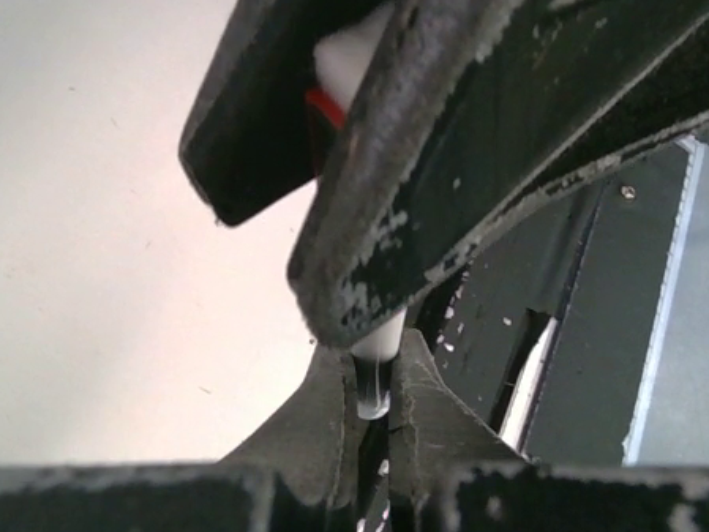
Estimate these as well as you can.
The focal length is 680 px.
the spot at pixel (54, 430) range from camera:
24.4 centimeters
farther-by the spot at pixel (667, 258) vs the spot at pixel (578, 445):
7.3 centimeters
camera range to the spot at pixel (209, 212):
29.5 centimeters
